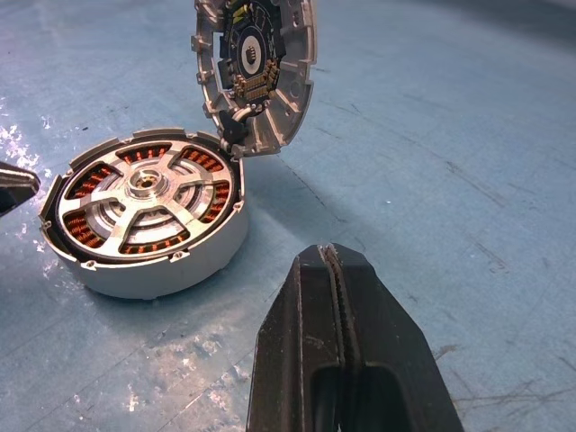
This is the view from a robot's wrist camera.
### Taking depth into account, what's the distance between pixel x=519, y=378 and the spoked rotor at x=145, y=190, in inches? Roughly is fine. Answer in a sentence.
The segment joining pixel x=519, y=378 and the spoked rotor at x=145, y=190 has a length of 7 inches.

### Is pixel x=435, y=72 further back in the scene than the spoked rotor at x=145, y=190?
yes

### I want the one farther from the camera, pixel x=439, y=281 or pixel x=448, y=177. Answer in a sentence.
Between pixel x=439, y=281 and pixel x=448, y=177, the more distant from the lens is pixel x=448, y=177.

### Pixel x=435, y=72 is how far from pixel x=439, y=281, in inches? Roughly is fine. Answer in a sentence.
Pixel x=439, y=281 and pixel x=435, y=72 sit about 9 inches from each other.

